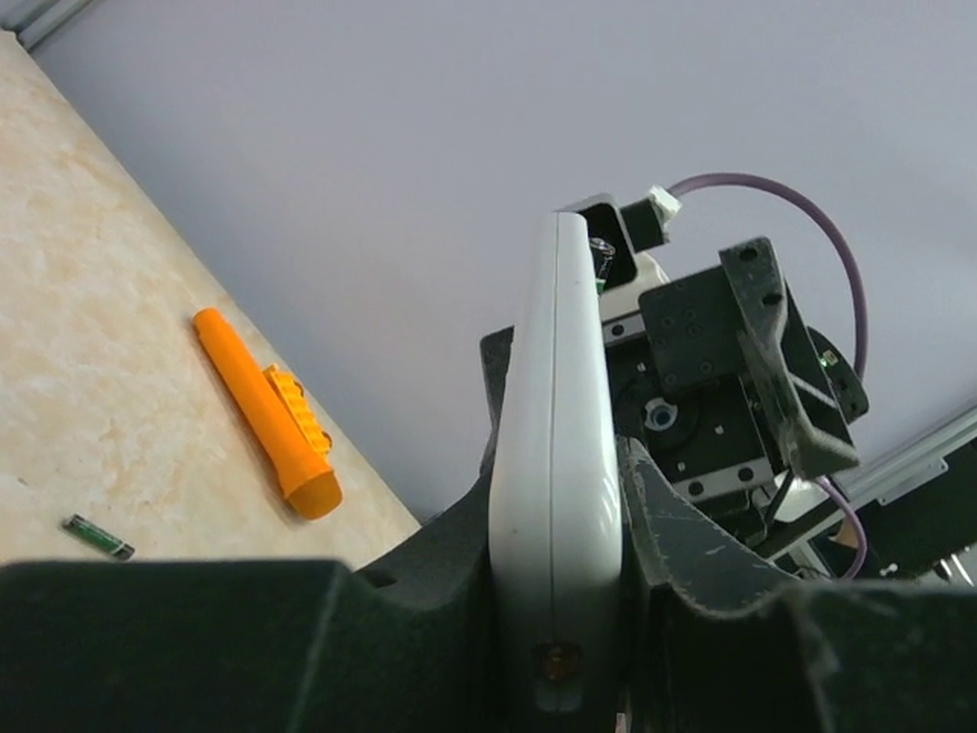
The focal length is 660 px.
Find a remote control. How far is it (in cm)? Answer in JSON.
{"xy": [554, 382], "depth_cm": 10.4}
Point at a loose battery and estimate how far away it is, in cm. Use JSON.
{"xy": [98, 535], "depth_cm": 41.7}
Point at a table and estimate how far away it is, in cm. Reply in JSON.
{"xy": [6, 306], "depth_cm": 46.7}
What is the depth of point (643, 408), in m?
0.286
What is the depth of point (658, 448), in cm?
27.8
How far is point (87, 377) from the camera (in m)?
0.495
